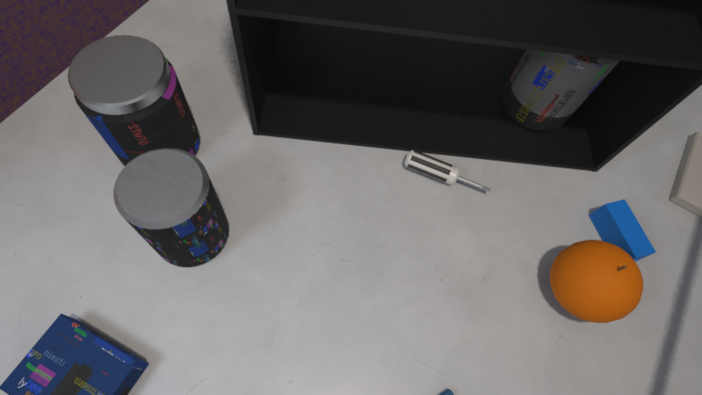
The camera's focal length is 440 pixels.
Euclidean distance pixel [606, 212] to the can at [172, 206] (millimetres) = 436
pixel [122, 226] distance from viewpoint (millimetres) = 445
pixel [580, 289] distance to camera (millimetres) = 397
